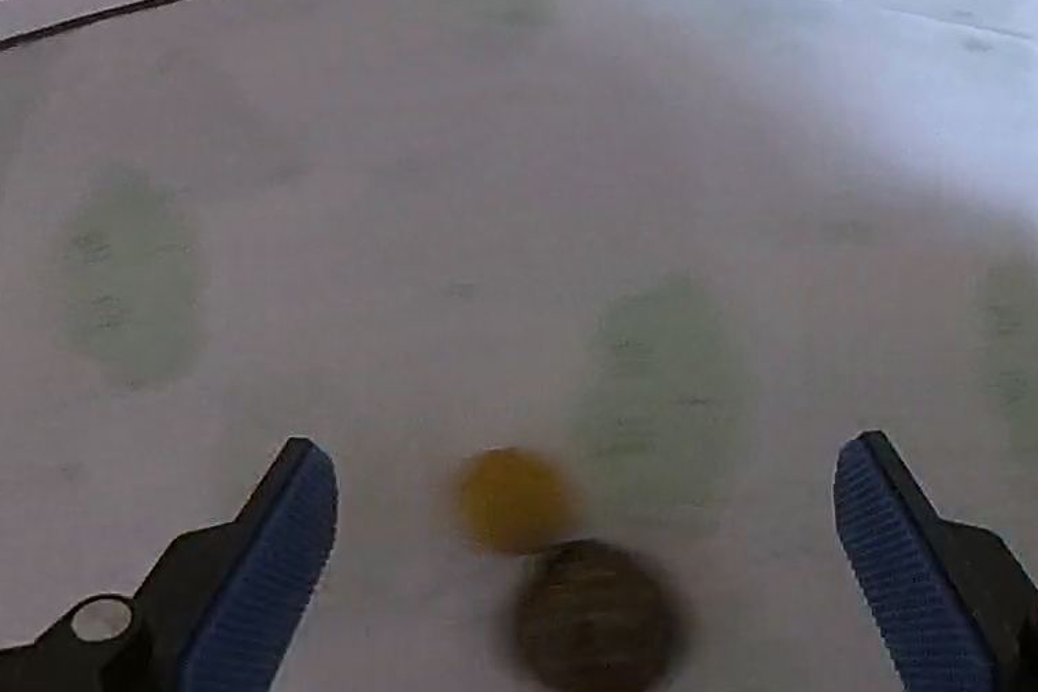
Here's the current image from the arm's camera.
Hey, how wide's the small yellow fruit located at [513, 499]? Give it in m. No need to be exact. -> 0.03
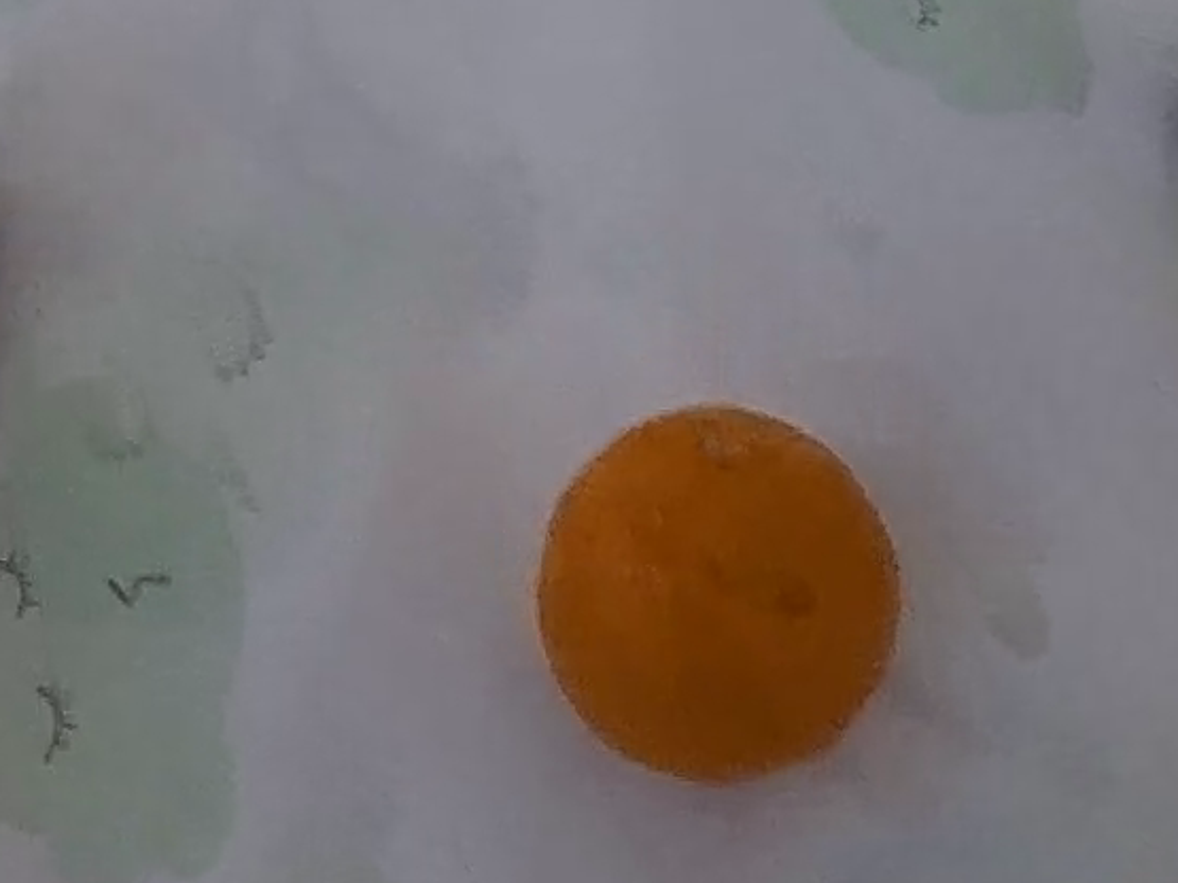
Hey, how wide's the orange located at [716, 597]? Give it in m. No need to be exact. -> 0.04
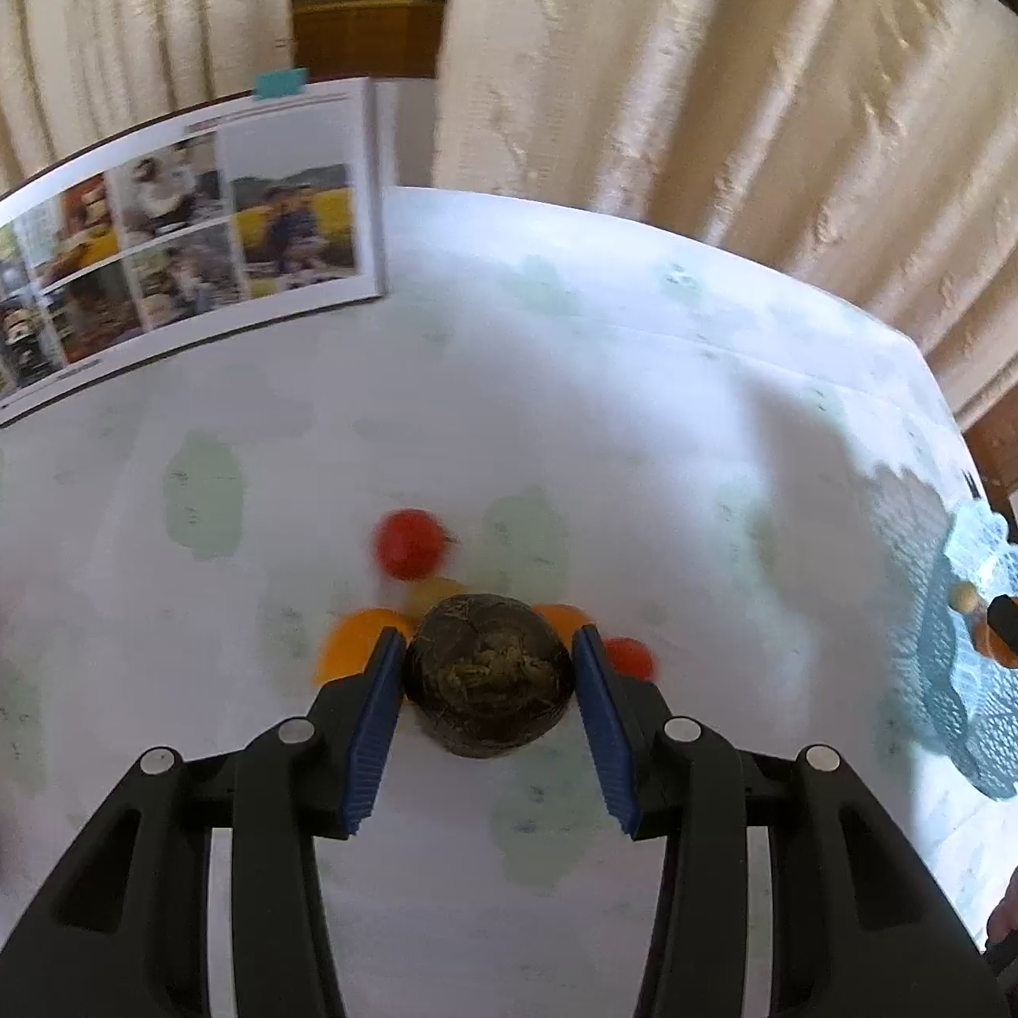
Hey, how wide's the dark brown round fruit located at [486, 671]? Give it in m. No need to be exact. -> 0.04
